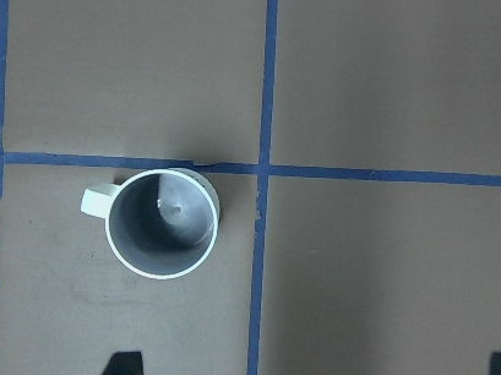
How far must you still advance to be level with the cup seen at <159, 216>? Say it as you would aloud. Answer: Thirty-six centimetres.
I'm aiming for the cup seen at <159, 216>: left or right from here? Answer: Left.
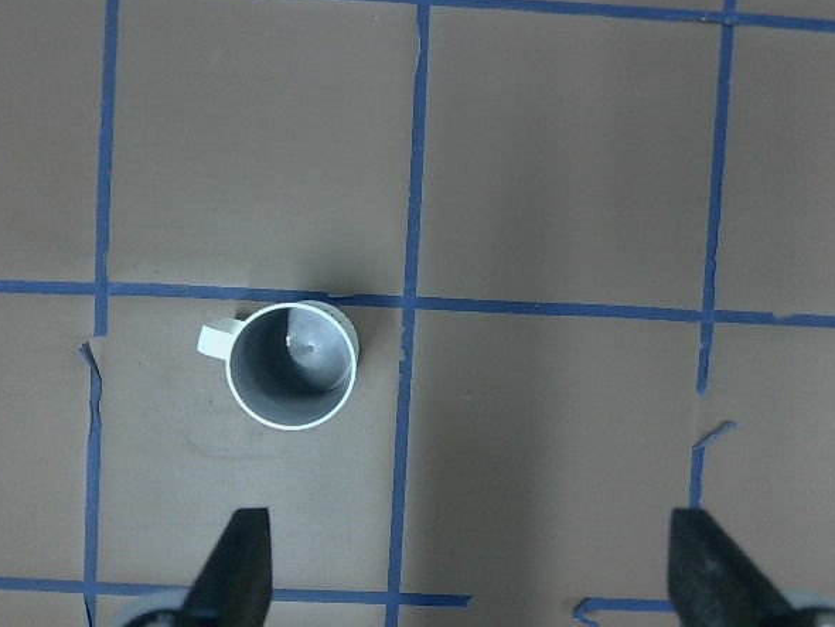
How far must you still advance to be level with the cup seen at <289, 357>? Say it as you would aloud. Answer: Thirty-six centimetres.
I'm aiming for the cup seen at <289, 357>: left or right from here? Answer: Left.
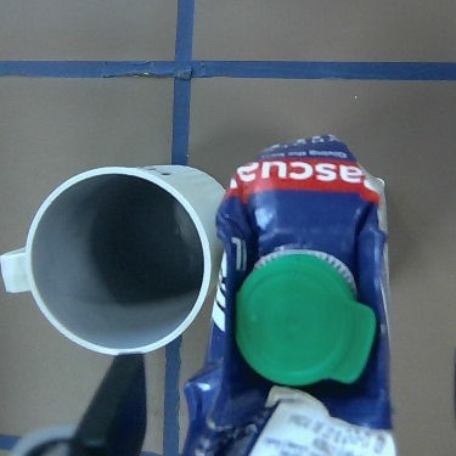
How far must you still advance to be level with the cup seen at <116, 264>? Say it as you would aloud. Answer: Sixteen centimetres.
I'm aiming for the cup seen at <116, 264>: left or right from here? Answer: Left.
